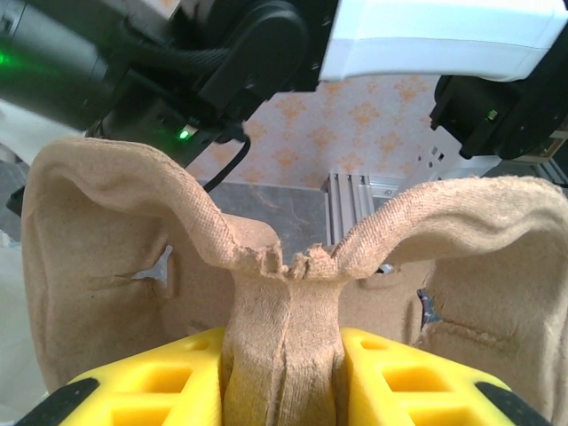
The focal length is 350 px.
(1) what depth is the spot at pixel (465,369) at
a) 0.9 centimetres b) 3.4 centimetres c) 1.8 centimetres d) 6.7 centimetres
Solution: d)
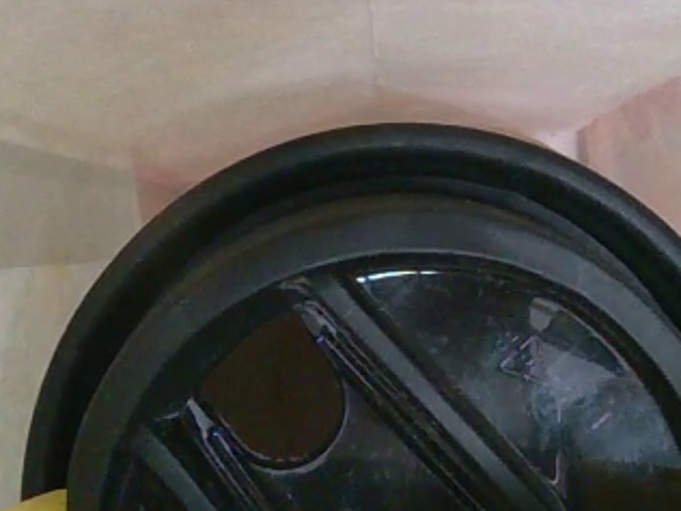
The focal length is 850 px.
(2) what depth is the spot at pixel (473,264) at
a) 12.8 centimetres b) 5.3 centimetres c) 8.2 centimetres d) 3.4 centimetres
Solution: c)
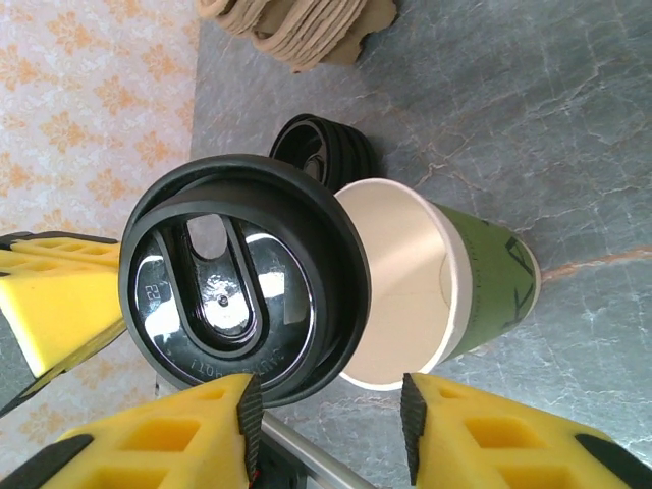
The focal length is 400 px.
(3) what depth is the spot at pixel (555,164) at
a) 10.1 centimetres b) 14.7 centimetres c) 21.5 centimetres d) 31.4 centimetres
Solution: c)
